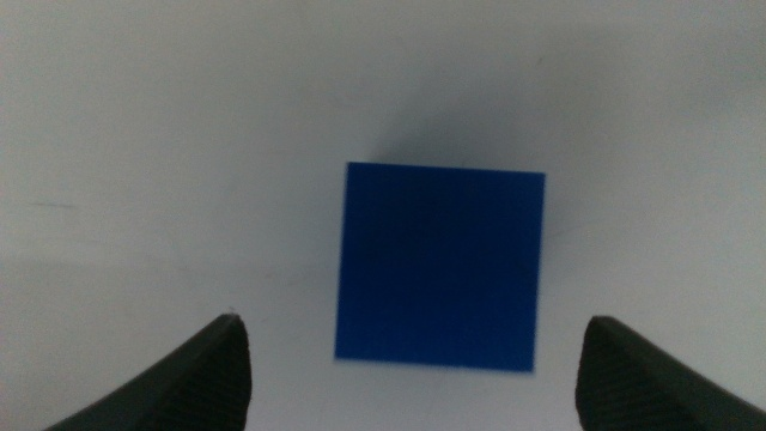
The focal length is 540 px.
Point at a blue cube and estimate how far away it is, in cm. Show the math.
Pixel: (439, 266)
Endpoints: (341, 261), (539, 273)
Size in pixels = sqrt((539 - 341)^2 + (273 - 261)^2) = 198 px
Real size: about 5.1 cm
Depth = focal length * real size / size in pixels = 540 * 5.1 / 198 = 13.9 cm
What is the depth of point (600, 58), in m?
0.181
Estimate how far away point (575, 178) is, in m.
0.181
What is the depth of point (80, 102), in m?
0.186
